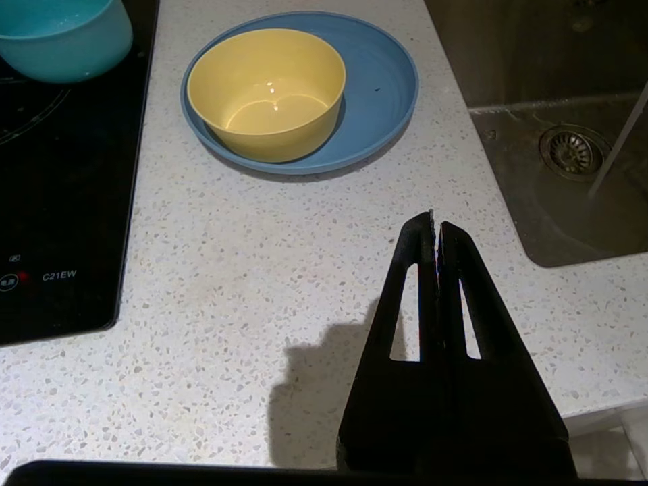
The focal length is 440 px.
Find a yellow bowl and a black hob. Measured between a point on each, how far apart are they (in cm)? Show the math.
Yellow bowl: pixel (266, 82), depth ≈ 37.4 cm
Black hob: pixel (47, 136), depth ≈ 35.1 cm
Difference in the image plane ≈ 18.0 cm
Depth difference = 37.4 - 35.1 = 2.3 cm
Distance = sqrt(difference in the image plane^2 + depth difference^2) = sqrt(18.0^2 + 2.3^2) = 18.1 cm
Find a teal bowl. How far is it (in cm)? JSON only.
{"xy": [62, 39], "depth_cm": 33.6}
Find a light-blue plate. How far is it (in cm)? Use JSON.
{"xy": [380, 93], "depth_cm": 38.1}
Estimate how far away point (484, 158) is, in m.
0.356
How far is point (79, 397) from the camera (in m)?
0.256
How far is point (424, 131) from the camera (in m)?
0.369
